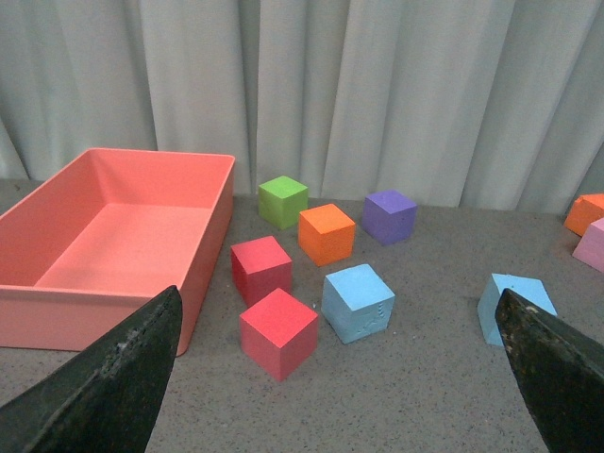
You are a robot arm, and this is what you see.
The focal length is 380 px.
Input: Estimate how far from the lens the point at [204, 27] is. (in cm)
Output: Approximately 57.1 cm.
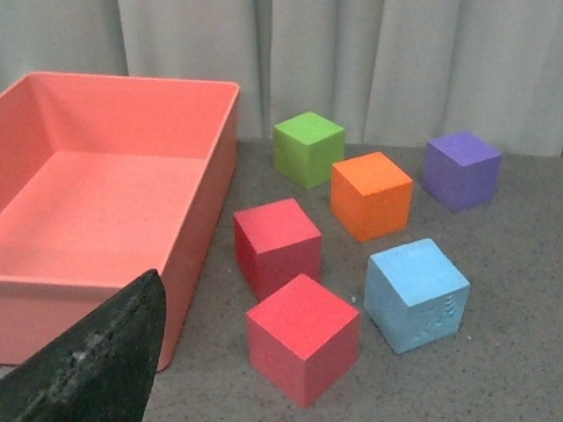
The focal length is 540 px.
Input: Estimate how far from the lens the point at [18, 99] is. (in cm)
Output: Approximately 61.5 cm.
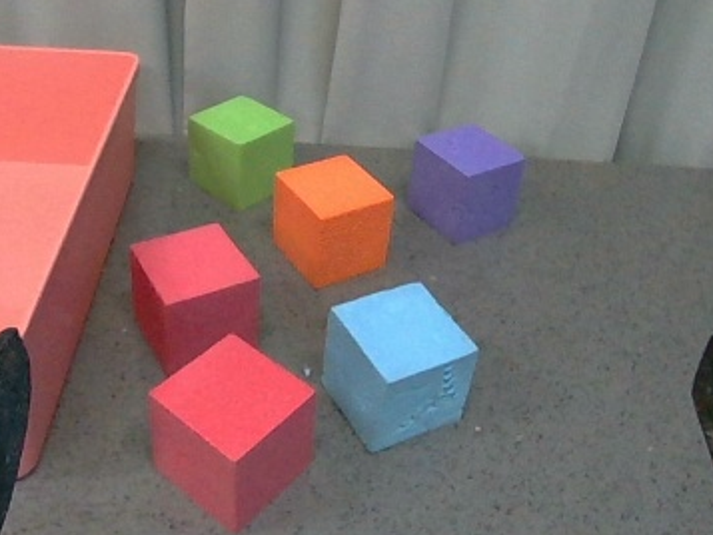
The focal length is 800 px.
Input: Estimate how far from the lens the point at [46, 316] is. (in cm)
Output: Approximately 38.5 cm.
